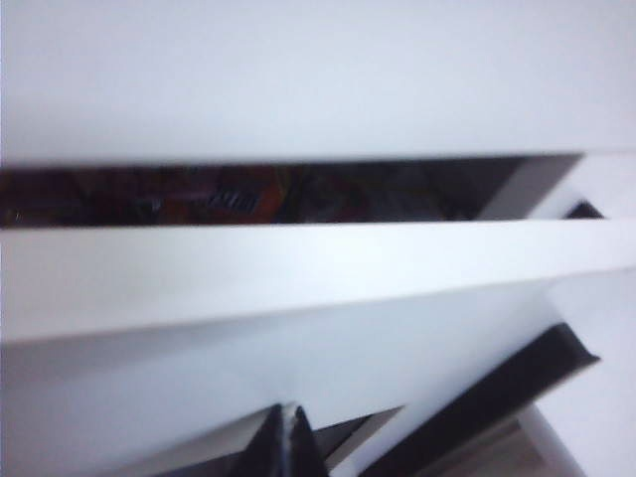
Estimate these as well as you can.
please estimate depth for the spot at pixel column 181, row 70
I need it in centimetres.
6.7 centimetres
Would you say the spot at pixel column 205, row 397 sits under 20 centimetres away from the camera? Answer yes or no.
yes
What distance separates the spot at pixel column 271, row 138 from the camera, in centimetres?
8.3 centimetres
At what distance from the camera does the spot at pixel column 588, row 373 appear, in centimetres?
24.9 centimetres
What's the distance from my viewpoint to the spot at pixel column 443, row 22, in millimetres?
83 millimetres
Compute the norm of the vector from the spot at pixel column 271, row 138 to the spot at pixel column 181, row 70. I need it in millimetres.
21 millimetres
